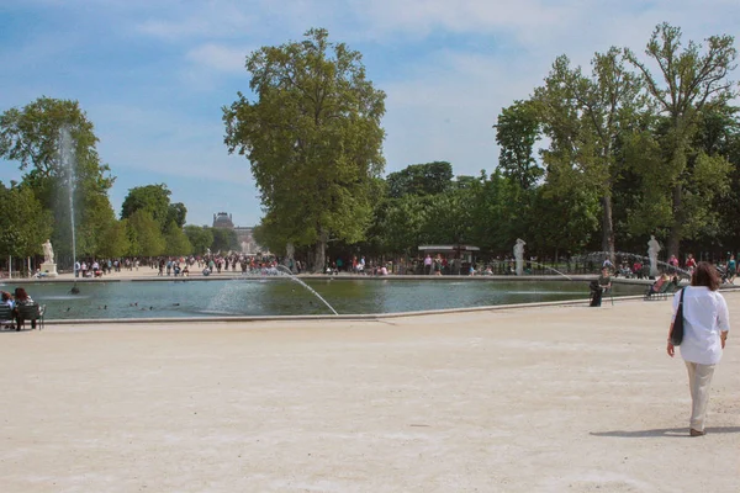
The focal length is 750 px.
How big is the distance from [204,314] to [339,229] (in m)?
30.0

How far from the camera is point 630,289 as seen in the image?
34.1 m

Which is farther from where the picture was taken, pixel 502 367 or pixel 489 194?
pixel 489 194

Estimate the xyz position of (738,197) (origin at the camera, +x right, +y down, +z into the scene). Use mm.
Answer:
(25839, -3419, 52719)

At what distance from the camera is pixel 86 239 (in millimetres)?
69750

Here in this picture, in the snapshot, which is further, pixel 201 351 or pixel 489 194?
pixel 489 194

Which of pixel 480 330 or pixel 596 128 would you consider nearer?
pixel 480 330

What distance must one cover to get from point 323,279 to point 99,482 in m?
42.5

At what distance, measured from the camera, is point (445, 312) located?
774 inches

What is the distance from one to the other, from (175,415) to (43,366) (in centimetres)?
452

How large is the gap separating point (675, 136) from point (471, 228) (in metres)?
18.6

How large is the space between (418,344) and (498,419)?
20.3 ft

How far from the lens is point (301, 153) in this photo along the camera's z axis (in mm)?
51688

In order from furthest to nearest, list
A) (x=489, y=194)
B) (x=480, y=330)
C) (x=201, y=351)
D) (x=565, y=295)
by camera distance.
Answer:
1. (x=489, y=194)
2. (x=565, y=295)
3. (x=480, y=330)
4. (x=201, y=351)

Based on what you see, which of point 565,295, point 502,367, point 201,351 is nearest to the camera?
point 502,367

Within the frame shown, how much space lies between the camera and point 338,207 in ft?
172

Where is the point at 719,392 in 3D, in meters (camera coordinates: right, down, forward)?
(3.96, 1.65, 8.50)

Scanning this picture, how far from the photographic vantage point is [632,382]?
30.3 feet

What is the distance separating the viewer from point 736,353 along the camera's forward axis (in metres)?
11.7

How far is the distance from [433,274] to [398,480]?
42857mm

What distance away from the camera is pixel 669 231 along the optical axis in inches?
1964

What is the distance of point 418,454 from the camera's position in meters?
6.02

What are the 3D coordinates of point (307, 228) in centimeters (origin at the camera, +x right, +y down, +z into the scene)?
(-430, -124, 5191)
